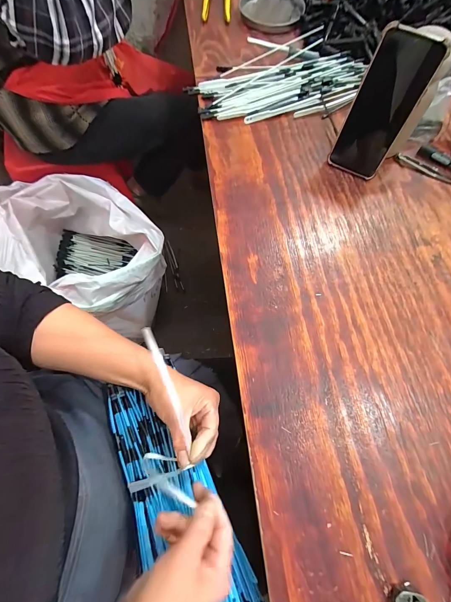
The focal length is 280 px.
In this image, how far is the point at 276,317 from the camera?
0.359 metres

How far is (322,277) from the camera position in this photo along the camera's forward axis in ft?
1.257

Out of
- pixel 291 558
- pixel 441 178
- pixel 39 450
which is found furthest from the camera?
pixel 441 178

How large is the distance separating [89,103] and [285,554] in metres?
0.881

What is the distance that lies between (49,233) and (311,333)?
91.5 centimetres

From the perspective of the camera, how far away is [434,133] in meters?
0.457

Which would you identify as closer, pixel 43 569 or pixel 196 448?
pixel 43 569

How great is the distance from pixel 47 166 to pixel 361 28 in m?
0.784

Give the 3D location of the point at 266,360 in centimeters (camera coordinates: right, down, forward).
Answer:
(5.0, 7.2, 33.8)

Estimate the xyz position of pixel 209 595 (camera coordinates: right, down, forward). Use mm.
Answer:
(-12, 237, 230)

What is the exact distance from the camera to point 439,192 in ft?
1.417

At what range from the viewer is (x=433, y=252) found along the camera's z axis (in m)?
0.392

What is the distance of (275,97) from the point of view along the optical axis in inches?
18.66

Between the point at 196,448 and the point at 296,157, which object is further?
the point at 296,157

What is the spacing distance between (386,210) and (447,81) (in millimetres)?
221

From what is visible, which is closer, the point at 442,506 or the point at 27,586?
the point at 27,586

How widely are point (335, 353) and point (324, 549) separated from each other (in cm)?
19.5

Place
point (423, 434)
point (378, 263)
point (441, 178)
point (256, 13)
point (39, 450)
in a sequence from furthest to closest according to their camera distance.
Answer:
point (256, 13) → point (441, 178) → point (378, 263) → point (423, 434) → point (39, 450)

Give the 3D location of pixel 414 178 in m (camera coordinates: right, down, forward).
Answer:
(0.303, -0.195, 0.440)

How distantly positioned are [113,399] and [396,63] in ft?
1.812

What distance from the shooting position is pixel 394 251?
0.393 metres

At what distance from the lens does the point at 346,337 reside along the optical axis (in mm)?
348

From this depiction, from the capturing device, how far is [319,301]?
367 mm
